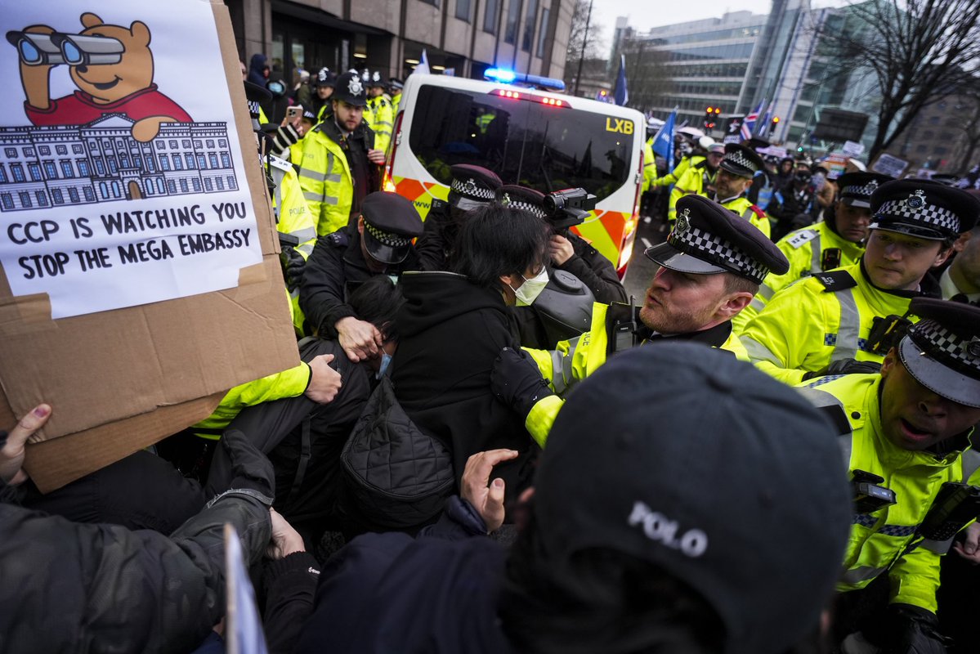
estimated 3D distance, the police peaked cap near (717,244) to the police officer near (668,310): 18 centimeters
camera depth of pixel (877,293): 170 centimeters
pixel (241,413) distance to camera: 121 centimeters
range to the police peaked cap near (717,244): 127 centimeters
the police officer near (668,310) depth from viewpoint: 129 centimeters
